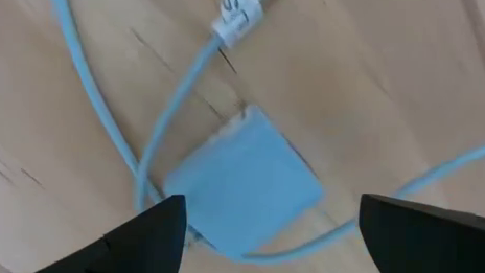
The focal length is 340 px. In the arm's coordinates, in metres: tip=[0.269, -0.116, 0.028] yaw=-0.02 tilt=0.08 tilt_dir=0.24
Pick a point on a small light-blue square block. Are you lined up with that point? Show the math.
Small light-blue square block: pixel (244, 185)
Where the gripper would land: (262, 173)
Gap right in the image: about -0.008 m
Gap up in the image: about -0.005 m
Image right, in the arm's axes = (cos(yaw), sin(yaw)) = (cos(-0.02), sin(-0.02)) = (1.000, -0.020)
Image up, in the arm's axes = (-sin(yaw), cos(yaw)) = (0.020, 1.000)
Move = gap right * image right + gap up * image up = -0.008 * (1.000, -0.020) + (-0.005) * (0.020, 1.000) = (-0.008, -0.005) m
Target = tip + move = (0.269, -0.116) + (-0.008, -0.005) = (0.261, -0.121) m
Distance to move = sqrt((-0.008)^2 + (-0.005)^2) = 0.009 m
Lined up (within 0.02 m)? 0.009 < 0.02, so yes
